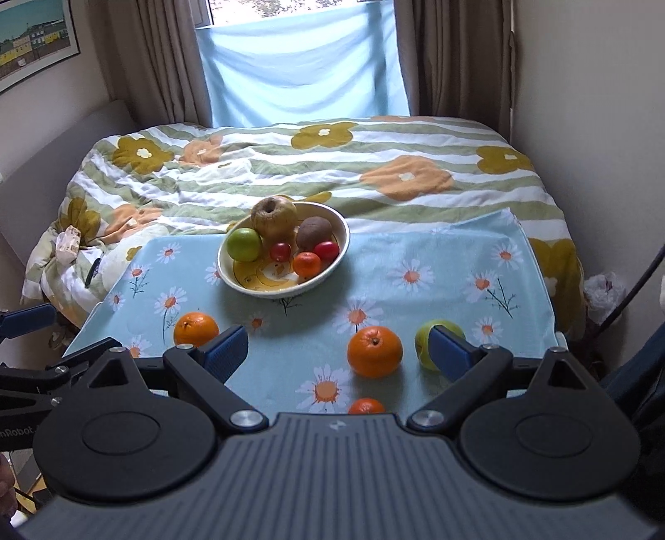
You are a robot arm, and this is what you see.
Does the small orange fruit at (375,351) lie farther from the camera than the kiwi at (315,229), or closer to it?
Answer: Closer.
From the camera's point of view, does the bowl at (271,280) need to move closer or farther to get to the small orange fruit at (375,351)?
Answer: Closer.
Is the bowl at (271,280) to the left or right of the small orange fruit at (375,351) in the image?
Answer: Left.
Given a 10 centimetres finger opening, is the small orange fruit at (375,351) narrow enough? Return a boolean.
Answer: True
Is the width of the kiwi larger than 2.8 centimetres? Return a boolean.
Answer: True
Image-space vertical direction needed to move the kiwi onto the small orange fruit at (375,351): up or down?
Answer: Down.
